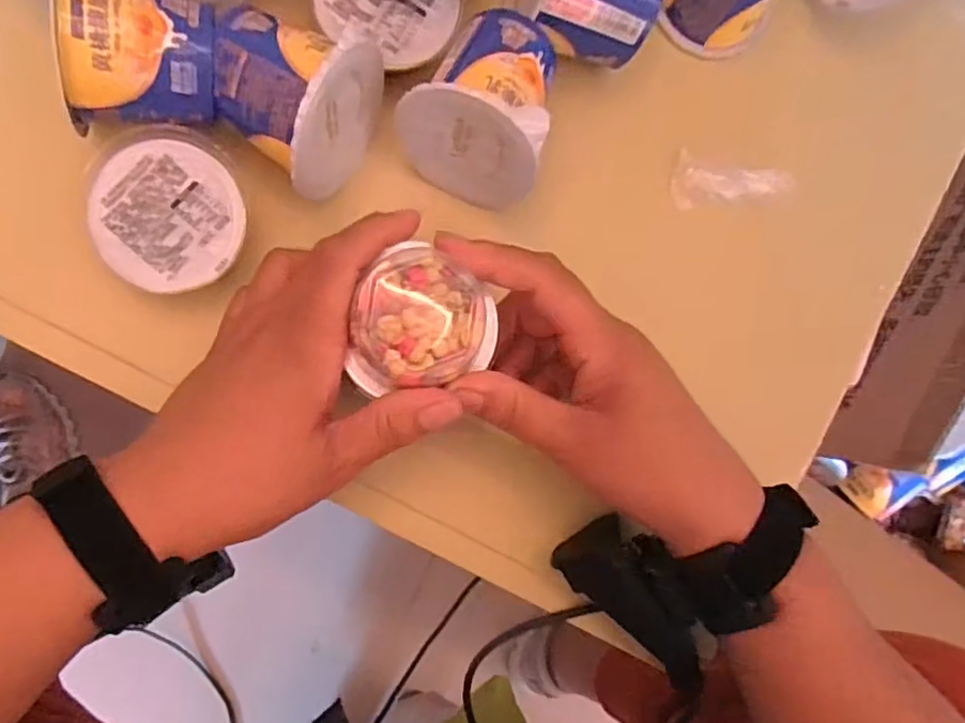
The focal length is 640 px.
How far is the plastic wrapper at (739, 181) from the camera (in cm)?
34.2
